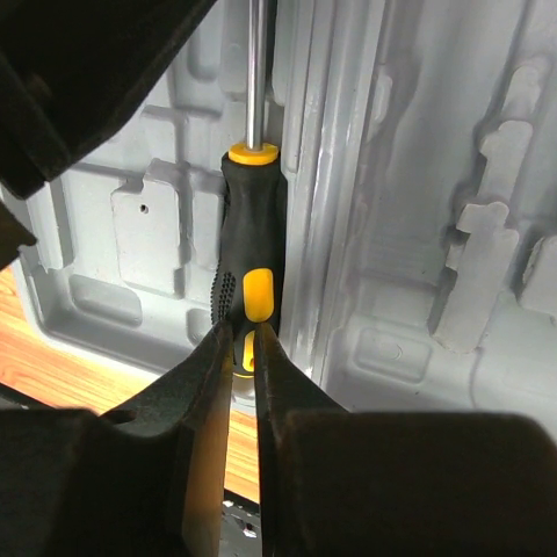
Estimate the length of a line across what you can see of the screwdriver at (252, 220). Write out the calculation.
Actual size ≈ 9.9 cm
Endpoints: (240, 376), (266, 41)
Size in pixels = √((266 - 240)² + (376 - 41)²) = 336 px
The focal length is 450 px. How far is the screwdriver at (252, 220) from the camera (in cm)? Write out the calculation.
Distance = focal length · actual size / size in pixels = 450 · 9.9 / 336 = 13.3 cm
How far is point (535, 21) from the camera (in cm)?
10.3
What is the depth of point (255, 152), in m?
0.12
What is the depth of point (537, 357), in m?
0.14
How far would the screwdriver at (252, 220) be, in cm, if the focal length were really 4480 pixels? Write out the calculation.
Distance = focal length · actual size / size in pixels = 4480 · 9.9 / 336 = 132.0 cm
